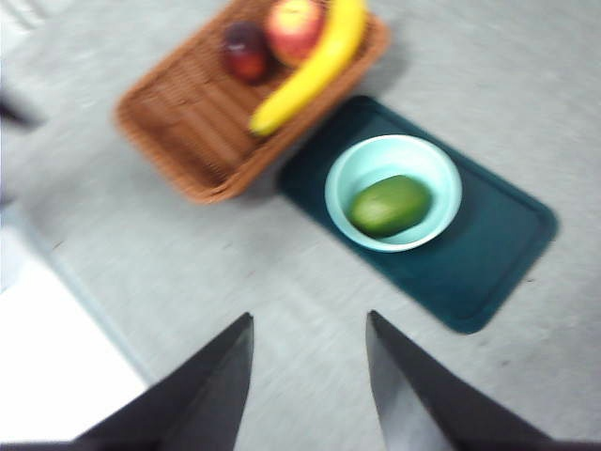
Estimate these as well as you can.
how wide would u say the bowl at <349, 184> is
13.1 cm or so.
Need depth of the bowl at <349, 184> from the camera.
It's 44.2 cm away.
